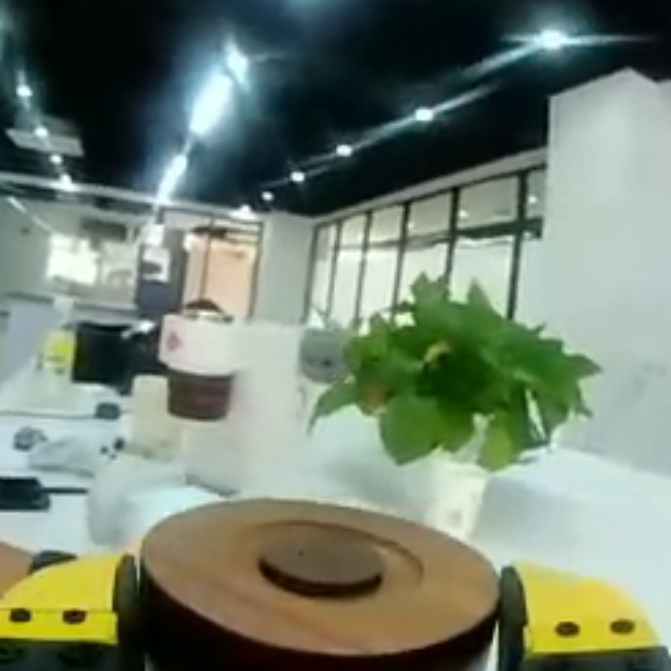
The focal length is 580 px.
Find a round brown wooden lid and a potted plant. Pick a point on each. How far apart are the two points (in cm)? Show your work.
Round brown wooden lid: at (313, 628), depth: about 8.3 cm
Potted plant: at (466, 387), depth: about 69.8 cm
Offset across the image: about 17.4 cm
Depth offset = 69.8 - 8.3 = 61.5 cm
Total distance = sqrt(offset across the image^2 + depth offset^2) = sqrt(17.4^2 + 61.5^2) = 63.9 cm
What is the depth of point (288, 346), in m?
0.69
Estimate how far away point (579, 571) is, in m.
0.51
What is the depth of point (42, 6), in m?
3.15
